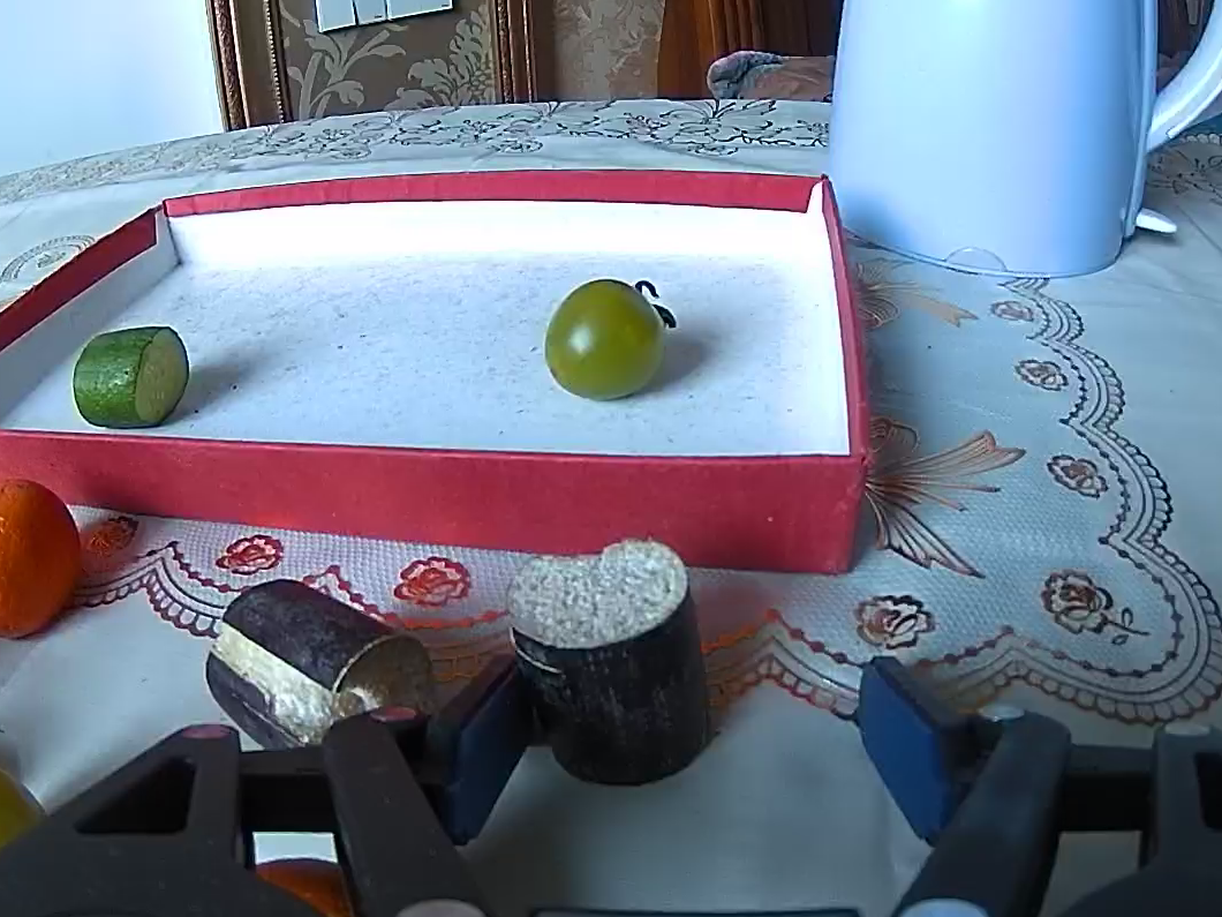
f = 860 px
Operator: Relative to the dark cut cylinder located at <625, 713>, does the round green tomato located at <605, 338> belong to the background or the foreground of the shot?
Robot: The background
Operator: If the arm drove the camera straight at either of the dark cut cylinder located at <625, 713> or the light blue electric kettle located at <996, 109> at the same speed, which would leave less time to stop before impact?
Robot: The dark cut cylinder
Operator: With y measured upward from the image's bottom edge, is the y of the dark cut cylinder located at <625, 713> greater than the y of the light blue electric kettle located at <996, 109>?
Robot: No
Operator: If the arm adds an item to the right end of the row formed by the round green tomato located at <605, 338> and the light blue electric kettle located at <996, 109>, which one does it go next to, the light blue electric kettle located at <996, 109> or the round green tomato located at <605, 338>?
Robot: The light blue electric kettle
Operator: If someone pokes the left side of the round green tomato located at <605, 338> from the camera's perspective, does it slide closer or farther with respect to the light blue electric kettle located at <996, 109>?
Robot: Closer
